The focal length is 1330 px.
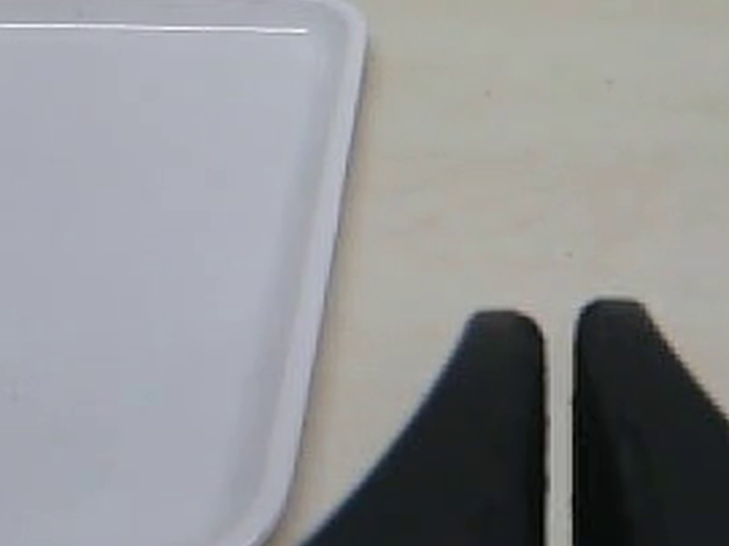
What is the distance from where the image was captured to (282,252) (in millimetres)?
406

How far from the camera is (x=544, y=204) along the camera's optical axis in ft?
1.374

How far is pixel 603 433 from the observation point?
0.095m

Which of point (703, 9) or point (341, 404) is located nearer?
point (341, 404)

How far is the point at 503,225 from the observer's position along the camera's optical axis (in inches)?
16.23

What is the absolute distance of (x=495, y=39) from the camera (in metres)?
0.492

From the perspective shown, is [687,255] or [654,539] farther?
[687,255]

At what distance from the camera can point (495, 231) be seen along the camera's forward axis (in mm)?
410

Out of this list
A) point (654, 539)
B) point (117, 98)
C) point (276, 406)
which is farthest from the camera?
point (117, 98)

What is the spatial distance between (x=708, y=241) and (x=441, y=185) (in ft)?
0.285

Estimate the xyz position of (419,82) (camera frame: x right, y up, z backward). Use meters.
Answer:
(0.019, 0.068, -0.472)

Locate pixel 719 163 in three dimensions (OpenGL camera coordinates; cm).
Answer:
(11.7, 3.5, -42.9)

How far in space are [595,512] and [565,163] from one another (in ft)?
1.112

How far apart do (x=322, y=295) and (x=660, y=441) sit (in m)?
0.295

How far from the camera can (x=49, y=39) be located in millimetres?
498

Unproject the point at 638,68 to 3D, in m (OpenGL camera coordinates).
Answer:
(0.099, 0.073, -0.473)

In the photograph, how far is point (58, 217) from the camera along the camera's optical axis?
1.389 feet

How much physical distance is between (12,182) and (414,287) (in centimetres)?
13.7

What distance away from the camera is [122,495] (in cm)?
34.1

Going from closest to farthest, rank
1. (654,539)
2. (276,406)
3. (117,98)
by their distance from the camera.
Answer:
(654,539), (276,406), (117,98)

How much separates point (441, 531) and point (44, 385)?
30.3 centimetres

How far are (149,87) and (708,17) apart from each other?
0.694 feet

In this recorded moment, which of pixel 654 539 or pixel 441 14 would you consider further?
pixel 441 14
